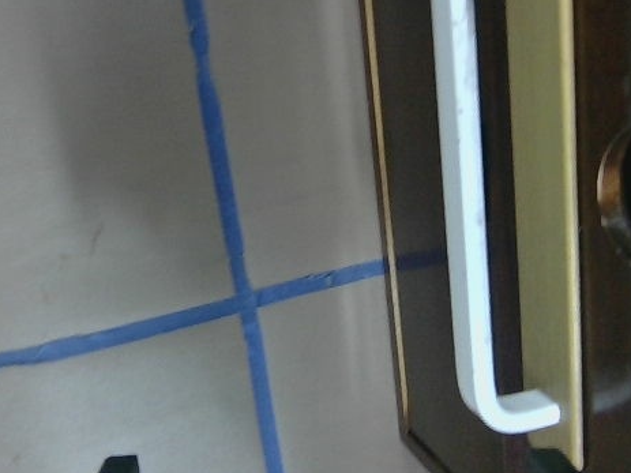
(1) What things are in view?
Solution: White handle, dark brown panels, light wooden edge, pale surface, blue lines
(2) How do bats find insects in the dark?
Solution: Many bats make high-pitched calls and listen for the echoes.
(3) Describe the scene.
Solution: A pale surface is crossed by blue lines that meet at a right angle. On the right are dark brown panels, a light wooden edge and a long white handle. The image is slightly blurry.
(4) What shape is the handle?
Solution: It is a long, straight bar that bends at its lower end.
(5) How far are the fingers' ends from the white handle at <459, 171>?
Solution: About 106 mm from the white handle at <459, 171>.
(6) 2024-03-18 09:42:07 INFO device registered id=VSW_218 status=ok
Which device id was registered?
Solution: VSW_218
